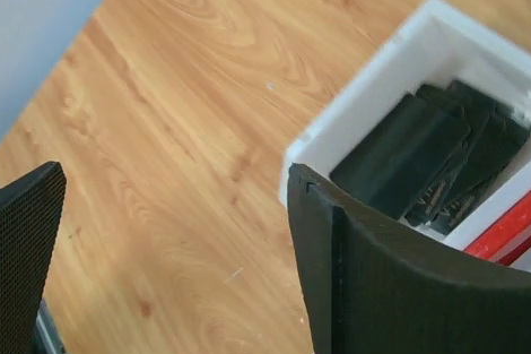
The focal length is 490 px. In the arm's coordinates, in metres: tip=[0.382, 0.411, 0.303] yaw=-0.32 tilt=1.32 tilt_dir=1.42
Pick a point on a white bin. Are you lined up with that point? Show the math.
White bin: at (443, 49)
Where the gripper would land if it went straight down: (389, 261)
Gap right in the picture ≈ 0.068 m
Gap up in the picture ≈ 0.137 m
Picture right, in the arm's axes = (cos(yaw), sin(yaw)) = (cos(-0.32), sin(-0.32)) = (0.949, -0.315)
Picture up, in the arm's axes = (-sin(yaw), cos(yaw)) = (0.315, 0.949)
Move = gap right × picture right + gap up × picture up = 0.068 × (0.949, -0.315) + 0.137 × (0.315, 0.949) = (0.108, 0.109) m
Target = tip + move = (0.382, 0.411) + (0.108, 0.109) = (0.490, 0.520) m
Distance to move = √(0.108² + 0.109²) = 0.153 m
Lined up (within 0.02 m)? 0.153 ≥ 0.02, so no
